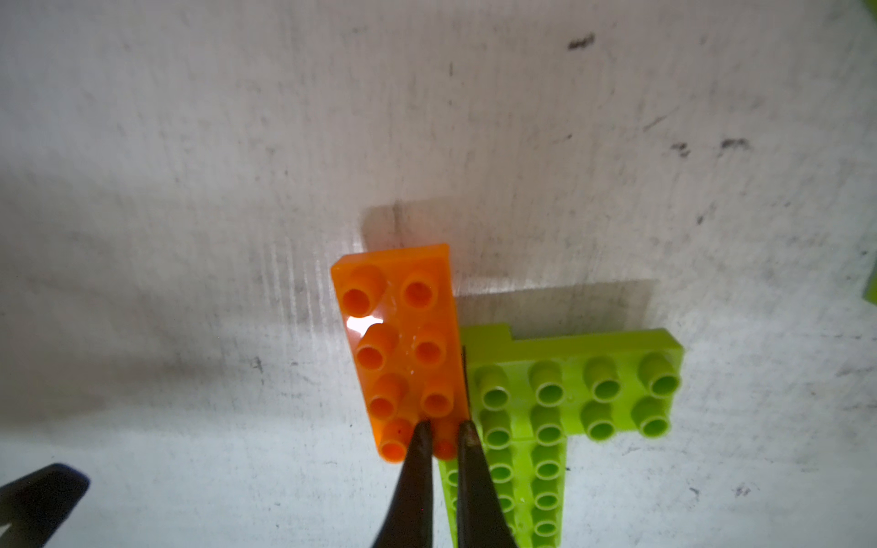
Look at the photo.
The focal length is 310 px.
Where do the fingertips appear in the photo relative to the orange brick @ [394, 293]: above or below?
below
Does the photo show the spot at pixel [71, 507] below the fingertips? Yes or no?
yes
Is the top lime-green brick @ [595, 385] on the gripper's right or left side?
right
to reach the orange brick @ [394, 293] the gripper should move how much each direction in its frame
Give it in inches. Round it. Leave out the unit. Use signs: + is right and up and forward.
-1, +2, +0
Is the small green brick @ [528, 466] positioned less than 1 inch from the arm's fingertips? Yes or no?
no
